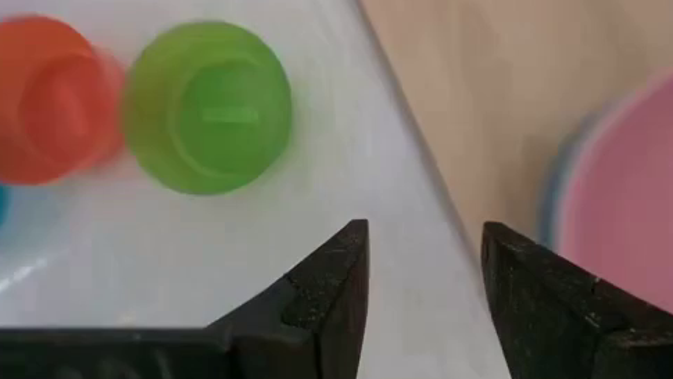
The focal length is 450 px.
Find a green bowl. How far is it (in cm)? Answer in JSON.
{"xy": [206, 103], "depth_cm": 34.1}
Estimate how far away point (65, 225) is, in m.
0.35
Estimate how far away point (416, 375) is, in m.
0.33
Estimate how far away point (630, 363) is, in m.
0.05
